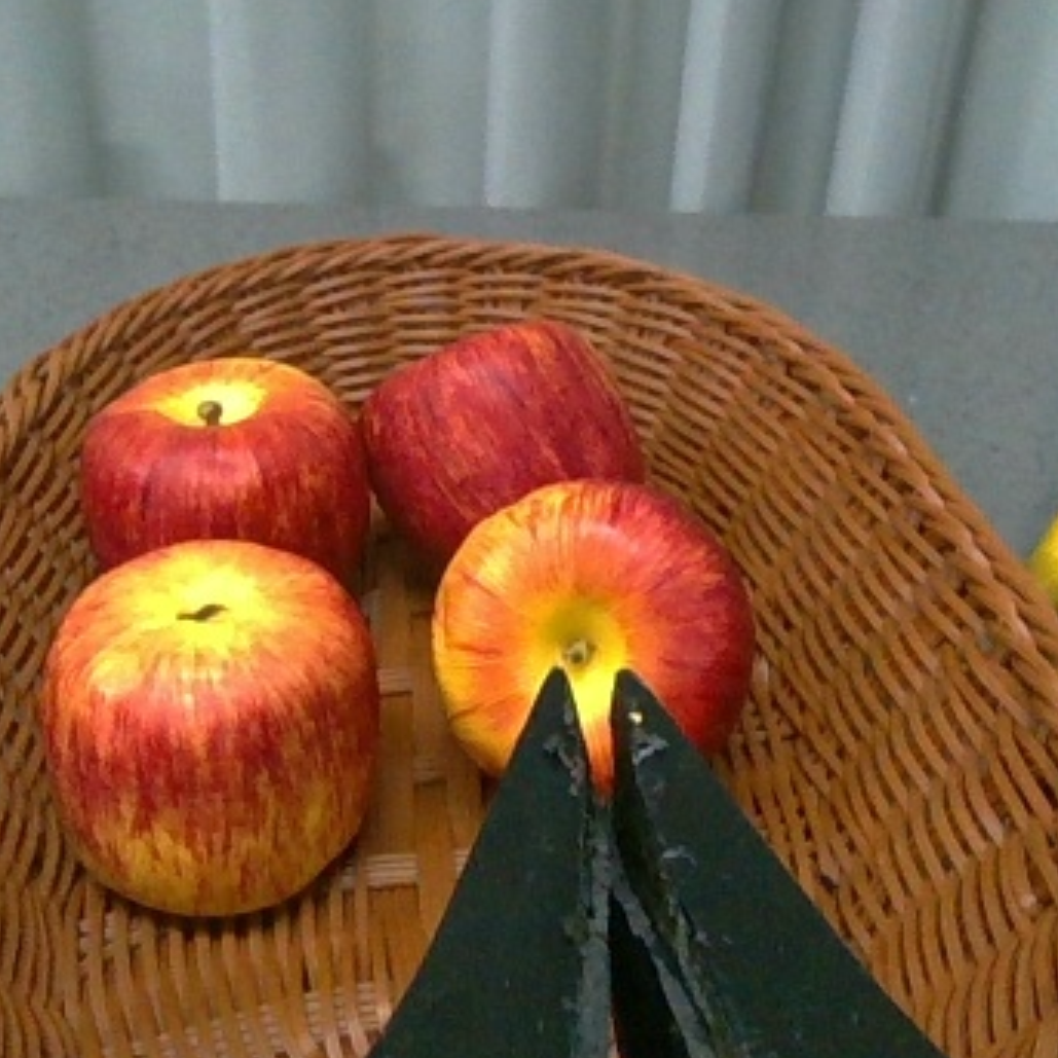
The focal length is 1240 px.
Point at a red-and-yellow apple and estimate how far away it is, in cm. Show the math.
Position in the image: (226, 445)
Endpoints: (81, 456), (364, 473)
Size in pixels = √((364 - 81)² + (473 - 456)²) = 284 px
Physical size ≈ 6.8 cm
Distance from the camera = focal length × physical size / size in pixels = 1240 × 6.8 / 284 = 29.7 cm
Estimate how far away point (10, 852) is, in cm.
24.3
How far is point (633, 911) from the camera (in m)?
0.080
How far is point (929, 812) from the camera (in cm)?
24.7
